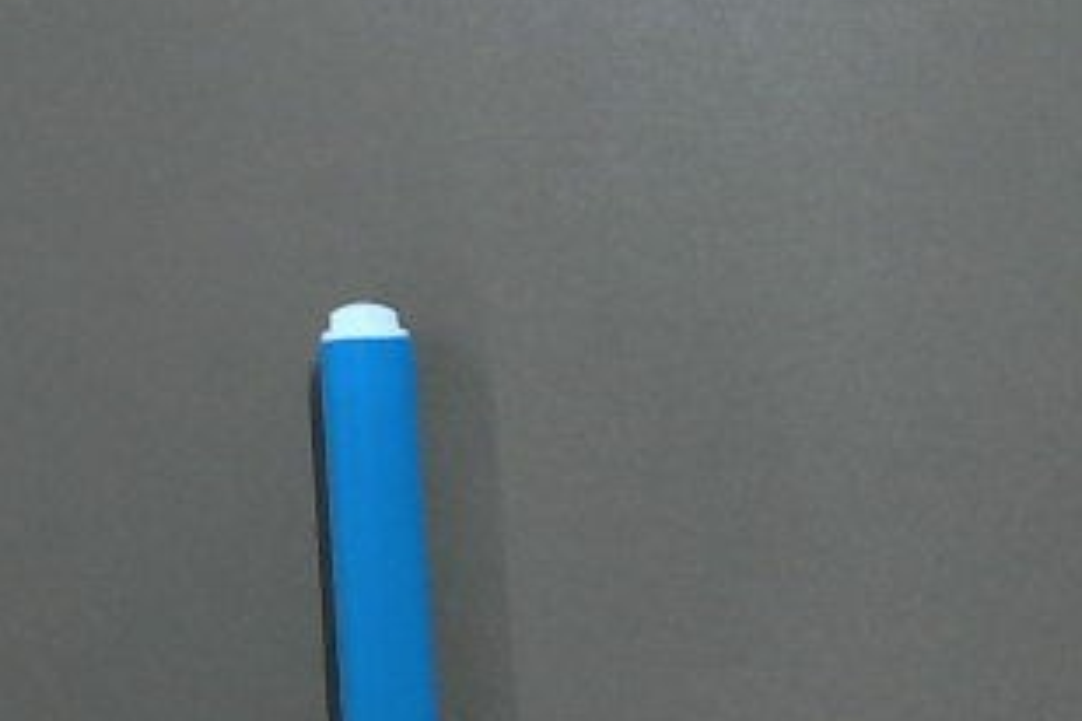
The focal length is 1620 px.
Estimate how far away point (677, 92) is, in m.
0.29
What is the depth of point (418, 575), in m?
0.27
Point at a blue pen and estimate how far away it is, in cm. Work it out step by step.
Position in the image: (379, 537)
Opposite edges: (339, 660), (433, 653)
Span in pixels = √((433 - 339)² + (660 - 653)²) = 94 px
Real span ≈ 1.5 cm
Distance = focal length · real span / span in pixels = 1620 · 1.5 / 94 = 25.9 cm
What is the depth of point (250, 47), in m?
0.30
